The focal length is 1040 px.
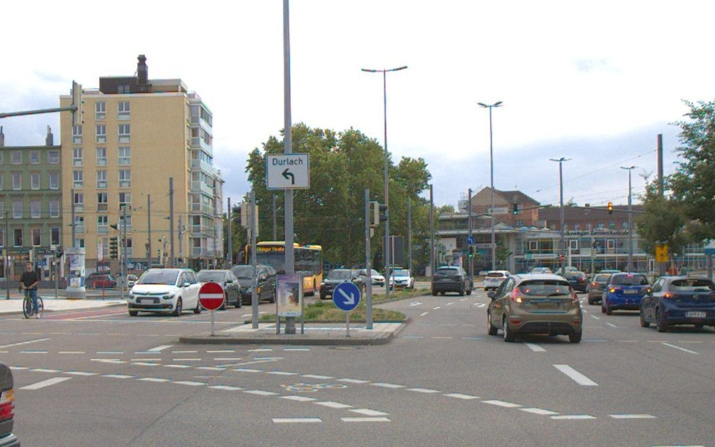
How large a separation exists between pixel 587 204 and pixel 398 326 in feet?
172

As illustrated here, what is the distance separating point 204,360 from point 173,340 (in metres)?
5.10

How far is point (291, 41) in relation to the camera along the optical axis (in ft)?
76.3

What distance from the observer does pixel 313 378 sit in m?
14.5

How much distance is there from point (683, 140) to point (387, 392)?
2547 centimetres

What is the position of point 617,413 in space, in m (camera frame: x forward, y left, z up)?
(11.34, -2.82, -1.97)

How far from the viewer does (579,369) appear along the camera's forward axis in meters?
16.3

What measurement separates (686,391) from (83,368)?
29.0 ft

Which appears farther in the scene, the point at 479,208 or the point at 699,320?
the point at 479,208

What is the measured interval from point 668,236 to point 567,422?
3734 cm

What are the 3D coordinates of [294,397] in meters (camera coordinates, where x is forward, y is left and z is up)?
(12.42, 0.75, -2.00)

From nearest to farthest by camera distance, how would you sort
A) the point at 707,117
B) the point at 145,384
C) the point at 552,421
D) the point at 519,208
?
the point at 552,421 < the point at 145,384 < the point at 707,117 < the point at 519,208

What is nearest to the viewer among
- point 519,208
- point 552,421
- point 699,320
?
point 552,421

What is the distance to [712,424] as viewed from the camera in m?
10.7

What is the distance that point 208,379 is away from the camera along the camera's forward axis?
47.2ft

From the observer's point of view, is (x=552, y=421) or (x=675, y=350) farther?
(x=675, y=350)

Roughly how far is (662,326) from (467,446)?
65.1ft

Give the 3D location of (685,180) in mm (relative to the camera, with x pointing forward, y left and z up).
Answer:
(34603, -10697, 1335)

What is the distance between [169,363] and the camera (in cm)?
1710

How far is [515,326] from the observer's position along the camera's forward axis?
22.3 m

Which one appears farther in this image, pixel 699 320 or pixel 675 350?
pixel 699 320

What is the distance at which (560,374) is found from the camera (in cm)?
1544

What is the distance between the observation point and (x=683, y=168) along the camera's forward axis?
34975 millimetres
